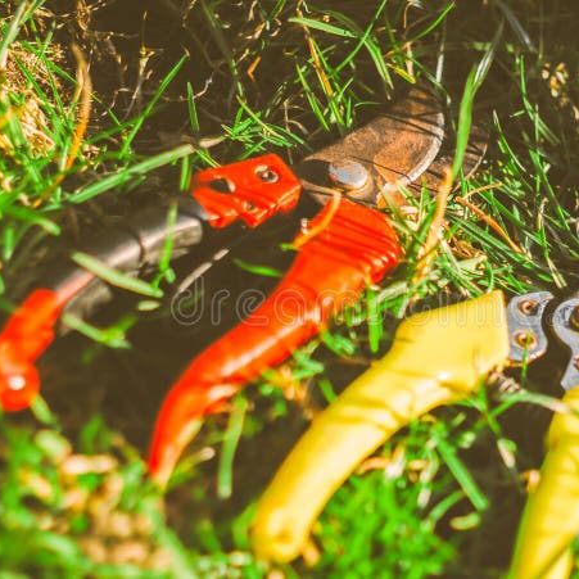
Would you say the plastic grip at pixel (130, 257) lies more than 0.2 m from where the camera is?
Yep.

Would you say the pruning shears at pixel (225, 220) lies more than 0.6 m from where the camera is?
Nope.

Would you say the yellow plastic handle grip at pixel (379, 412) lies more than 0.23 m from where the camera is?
Yep.

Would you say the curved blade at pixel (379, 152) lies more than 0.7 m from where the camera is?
Nope.

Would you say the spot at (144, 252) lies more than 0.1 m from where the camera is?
Yep.

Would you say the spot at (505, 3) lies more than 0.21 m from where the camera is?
Yep.

